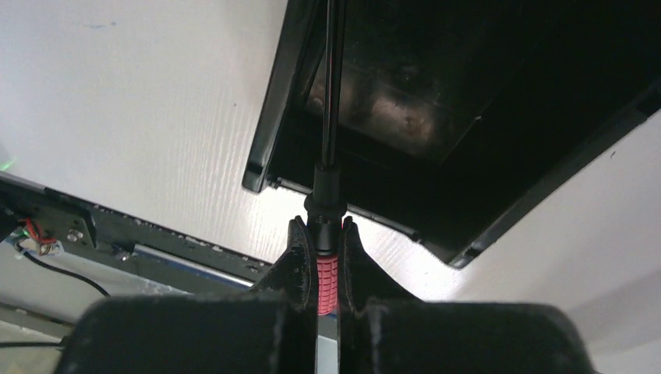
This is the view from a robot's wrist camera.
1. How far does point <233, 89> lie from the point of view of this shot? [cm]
Depth: 21.4 cm.
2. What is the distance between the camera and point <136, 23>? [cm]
The depth is 19.4 cm.
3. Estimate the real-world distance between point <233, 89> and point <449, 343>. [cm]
21.2 cm or so.
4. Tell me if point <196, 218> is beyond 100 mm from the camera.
Yep
